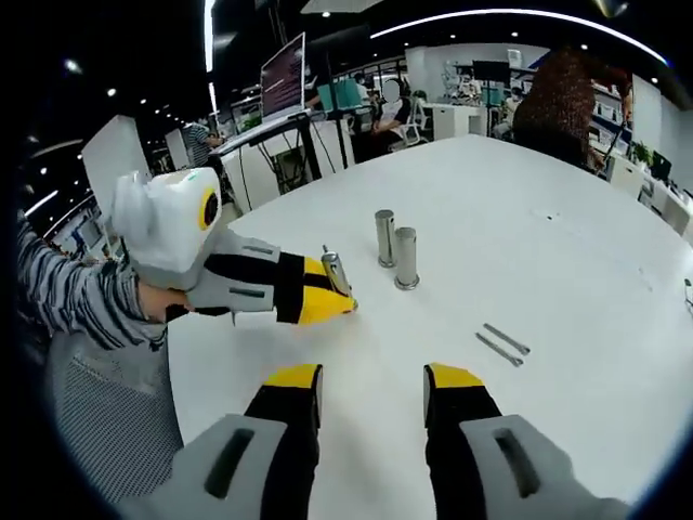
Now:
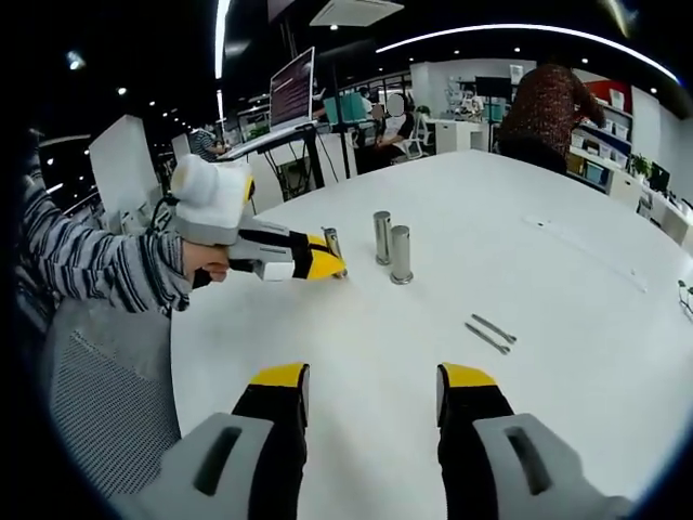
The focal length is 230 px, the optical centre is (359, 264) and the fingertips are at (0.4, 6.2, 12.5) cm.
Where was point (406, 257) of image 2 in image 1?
[412, 261]
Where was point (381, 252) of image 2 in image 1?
[384, 254]
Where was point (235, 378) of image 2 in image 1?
[238, 393]
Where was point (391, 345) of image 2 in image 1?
[397, 359]
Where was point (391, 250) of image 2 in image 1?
[395, 252]
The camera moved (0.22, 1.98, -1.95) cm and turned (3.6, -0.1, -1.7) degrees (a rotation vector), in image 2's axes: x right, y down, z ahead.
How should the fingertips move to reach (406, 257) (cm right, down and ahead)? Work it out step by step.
In image 1: (412, 261)
Lens distortion: small
Without the rotation = (412, 261) rotated by (-3.6, 0.1, 1.7) degrees = (412, 277)
Shift in y = 277 - 257 = 20 px
Pixels from centre = 277 - 264 = 13 px
Depth = (focal length · move down - pixels from centre · move ahead) / shift = (230 · 1.98 - 13 · (-1.95)) / 20 = (455.4 - (-25.35)) / 20 = 480.75 / 20 = 24.0 cm
Right of the camera = (x - centre x) · depth / focal length = (406 - 359) · 24.0 / 230 = 4.9 cm
Down from the camera = (y - centre y) · depth / focal length = (257 - 264) · 24.0 / 230 = -0.7 cm
Offset = (right, down, depth) - fingertips = (4.9, -0.7, 24.0) - (0.4, 6.2, 12.5) = (4.5, -6.9, 11.5) cm
Between the fingers? no
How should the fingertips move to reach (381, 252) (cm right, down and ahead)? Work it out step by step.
In image 1: (384, 254)
Lens distortion: small
Without the rotation = (384, 254) rotated by (-3.6, 0.1, 1.7) degrees = (384, 269)
Shift in y = 269 - 252 = 17 px
Pixels from centre = 269 - 264 = 5 px
Depth = (focal length · move down - pixels from centre · move ahead) / shift = (230 · 1.98 - 5 · (-1.95)) / 17 = (455.4 - (-9.75)) / 17 = 465.15 / 17 = 27.4 cm
Right of the camera = (x - centre x) · depth / focal length = (381 - 359) · 27.4 / 230 = 2.6 cm
Down from the camera = (y - centre y) · depth / focal length = (252 - 264) · 27.4 / 230 = -1.4 cm
Offset = (right, down, depth) - fingertips = (2.6, -1.4, 27.4) - (0.4, 6.2, 12.5) = (2.2, -7.6, 14.9) cm
Between the fingers? no
